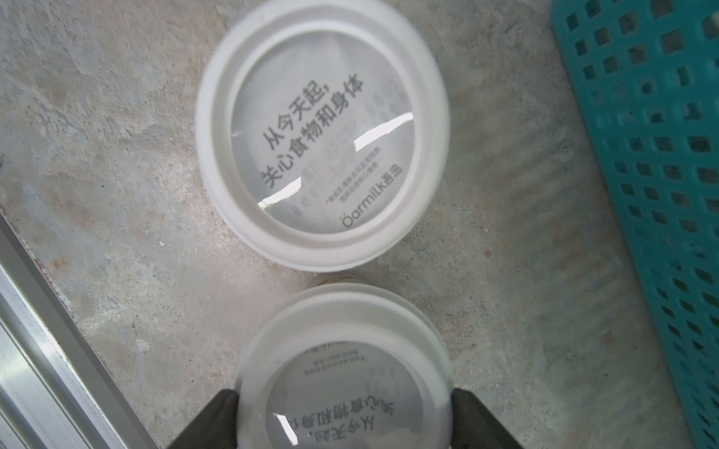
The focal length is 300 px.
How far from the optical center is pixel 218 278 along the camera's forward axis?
0.525 feet

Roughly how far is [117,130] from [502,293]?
0.718ft

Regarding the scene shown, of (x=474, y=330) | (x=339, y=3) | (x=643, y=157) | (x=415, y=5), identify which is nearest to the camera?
(x=339, y=3)

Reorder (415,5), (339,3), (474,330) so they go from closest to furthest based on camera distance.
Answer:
1. (339,3)
2. (415,5)
3. (474,330)

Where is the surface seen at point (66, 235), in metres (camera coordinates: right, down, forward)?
(-0.152, 0.005, 0.150)

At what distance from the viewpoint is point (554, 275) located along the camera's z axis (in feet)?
0.58

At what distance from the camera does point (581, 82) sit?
147mm

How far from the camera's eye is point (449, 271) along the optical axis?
172 millimetres

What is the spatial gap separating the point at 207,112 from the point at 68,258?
0.14 m

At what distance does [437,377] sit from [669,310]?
0.15 m

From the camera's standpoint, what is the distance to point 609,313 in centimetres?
18.3

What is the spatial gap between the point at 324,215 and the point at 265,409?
5.7cm

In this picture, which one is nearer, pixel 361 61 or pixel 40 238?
pixel 361 61

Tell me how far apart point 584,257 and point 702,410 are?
91 mm

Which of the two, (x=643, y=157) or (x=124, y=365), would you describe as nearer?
(x=643, y=157)

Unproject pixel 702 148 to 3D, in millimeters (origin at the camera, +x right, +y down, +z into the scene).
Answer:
(116, -24, 110)

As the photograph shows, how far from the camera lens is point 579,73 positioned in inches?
5.70

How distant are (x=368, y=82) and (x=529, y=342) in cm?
17.0

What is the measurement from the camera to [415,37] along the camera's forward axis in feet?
0.25

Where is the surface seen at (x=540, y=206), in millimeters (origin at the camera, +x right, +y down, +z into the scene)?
(99, -9, 172)

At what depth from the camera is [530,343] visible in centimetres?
18.1

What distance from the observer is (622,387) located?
190 mm

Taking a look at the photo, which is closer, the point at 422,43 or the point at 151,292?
the point at 422,43
